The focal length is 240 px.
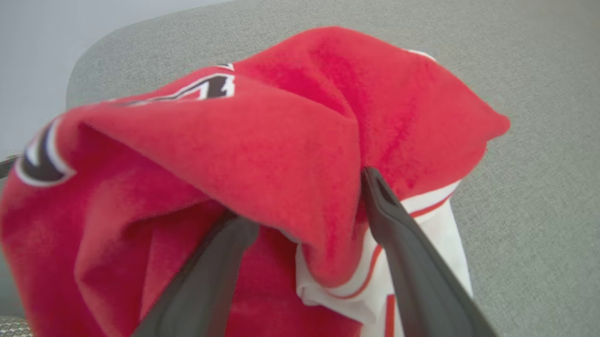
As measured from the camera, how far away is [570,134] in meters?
0.183

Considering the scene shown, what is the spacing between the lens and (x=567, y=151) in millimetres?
176

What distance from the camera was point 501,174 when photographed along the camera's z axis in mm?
160

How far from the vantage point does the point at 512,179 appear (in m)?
0.159

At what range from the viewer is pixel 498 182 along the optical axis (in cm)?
15.7
